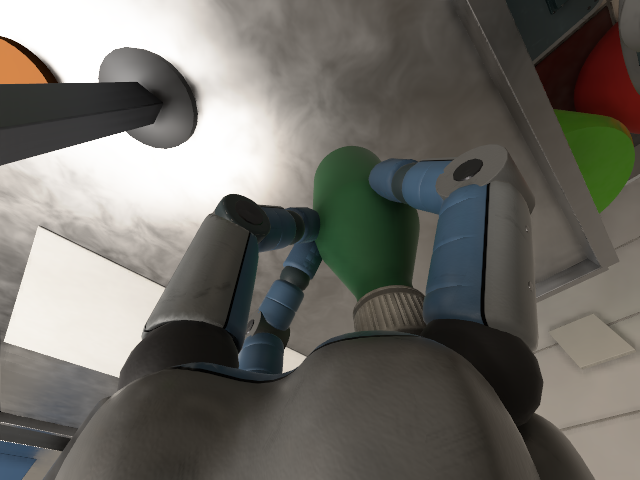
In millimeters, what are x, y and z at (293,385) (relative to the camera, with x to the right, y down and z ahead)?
(-4, 21, 34)

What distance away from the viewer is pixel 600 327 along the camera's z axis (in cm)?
107.0

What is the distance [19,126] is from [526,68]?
0.50 meters

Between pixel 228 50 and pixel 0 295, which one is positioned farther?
pixel 0 295

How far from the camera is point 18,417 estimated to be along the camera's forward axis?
95.5 centimetres

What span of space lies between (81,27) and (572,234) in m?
0.85

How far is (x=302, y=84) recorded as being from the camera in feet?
1.05

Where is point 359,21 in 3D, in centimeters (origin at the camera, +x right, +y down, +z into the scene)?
(4.8, -26.5, 28.4)

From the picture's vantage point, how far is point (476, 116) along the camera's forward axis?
1.126 feet

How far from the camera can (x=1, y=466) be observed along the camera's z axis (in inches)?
41.73

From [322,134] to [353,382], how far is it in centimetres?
37.3

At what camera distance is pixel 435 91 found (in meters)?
0.33

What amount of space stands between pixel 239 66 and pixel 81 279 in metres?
0.57

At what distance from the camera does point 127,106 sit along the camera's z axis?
0.26 metres

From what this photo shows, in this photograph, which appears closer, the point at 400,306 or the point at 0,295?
the point at 400,306

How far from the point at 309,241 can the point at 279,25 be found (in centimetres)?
30.3

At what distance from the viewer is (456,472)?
0.90 inches

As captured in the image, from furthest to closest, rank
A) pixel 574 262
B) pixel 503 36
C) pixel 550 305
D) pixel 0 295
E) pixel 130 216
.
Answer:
pixel 550 305, pixel 0 295, pixel 574 262, pixel 130 216, pixel 503 36

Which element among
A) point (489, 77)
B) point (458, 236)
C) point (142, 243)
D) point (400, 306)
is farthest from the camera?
point (142, 243)

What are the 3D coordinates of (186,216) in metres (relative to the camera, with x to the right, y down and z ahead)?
(-0.249, -0.044, 0.436)

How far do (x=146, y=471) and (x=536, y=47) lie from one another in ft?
4.11

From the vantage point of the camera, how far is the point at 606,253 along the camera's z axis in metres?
0.45
